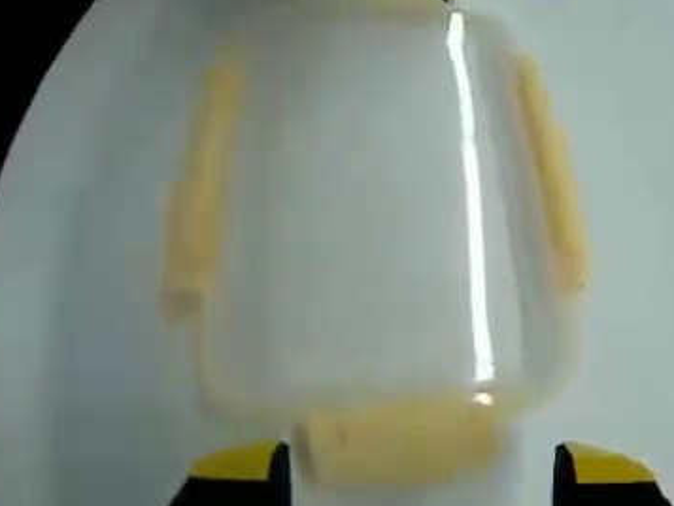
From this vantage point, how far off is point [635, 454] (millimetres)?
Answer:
Roughly 118 mm.
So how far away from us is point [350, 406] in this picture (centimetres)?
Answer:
Roughly 12.7 cm.
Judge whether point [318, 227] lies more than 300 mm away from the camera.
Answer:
No.
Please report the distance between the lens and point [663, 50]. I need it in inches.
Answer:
Roughly 7.9 in.
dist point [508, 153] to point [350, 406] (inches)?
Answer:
Roughly 4.8 in.
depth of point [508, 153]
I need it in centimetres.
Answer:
Roughly 15.8 cm.
